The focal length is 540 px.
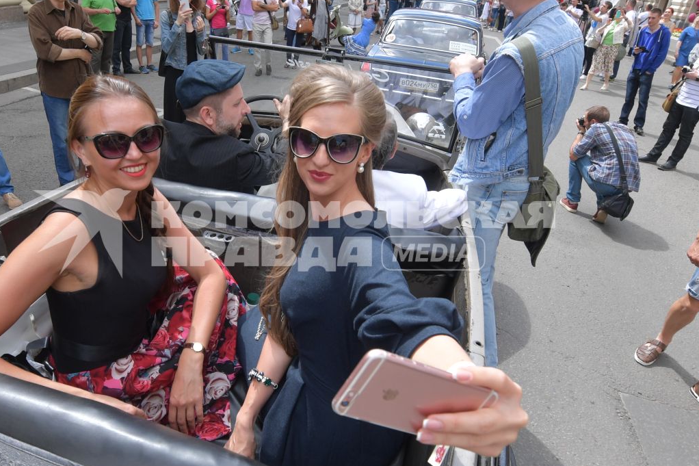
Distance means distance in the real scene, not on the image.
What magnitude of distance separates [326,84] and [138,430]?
1.01 metres

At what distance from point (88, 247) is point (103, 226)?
10cm

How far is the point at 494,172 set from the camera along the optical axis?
9.26 feet

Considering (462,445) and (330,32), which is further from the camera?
(330,32)

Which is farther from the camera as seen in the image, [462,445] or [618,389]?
[618,389]

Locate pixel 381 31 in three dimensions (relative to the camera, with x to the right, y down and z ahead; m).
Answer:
(0.46, -3.21, 8.67)

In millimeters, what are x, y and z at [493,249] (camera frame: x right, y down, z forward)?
(770, 92, 3058)

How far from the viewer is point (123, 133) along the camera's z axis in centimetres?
179

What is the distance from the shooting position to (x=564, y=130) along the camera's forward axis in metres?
9.52

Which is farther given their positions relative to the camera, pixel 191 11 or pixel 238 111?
pixel 191 11

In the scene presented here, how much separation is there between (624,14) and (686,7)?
69.1 feet

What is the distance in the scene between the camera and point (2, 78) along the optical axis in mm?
8001

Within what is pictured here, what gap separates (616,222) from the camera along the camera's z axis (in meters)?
6.03

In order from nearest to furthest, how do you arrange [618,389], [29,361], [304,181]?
1. [304,181]
2. [29,361]
3. [618,389]

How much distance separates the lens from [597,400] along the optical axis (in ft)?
11.3

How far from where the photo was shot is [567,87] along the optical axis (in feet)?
9.13

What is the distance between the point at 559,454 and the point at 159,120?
2.65 metres

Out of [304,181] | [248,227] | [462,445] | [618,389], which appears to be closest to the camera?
[462,445]

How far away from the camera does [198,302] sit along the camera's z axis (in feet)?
6.72

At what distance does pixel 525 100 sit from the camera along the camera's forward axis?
104 inches

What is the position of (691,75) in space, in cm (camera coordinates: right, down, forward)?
(414, -193, 710)

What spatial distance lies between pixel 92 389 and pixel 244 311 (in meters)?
0.70

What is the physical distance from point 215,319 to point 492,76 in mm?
1716
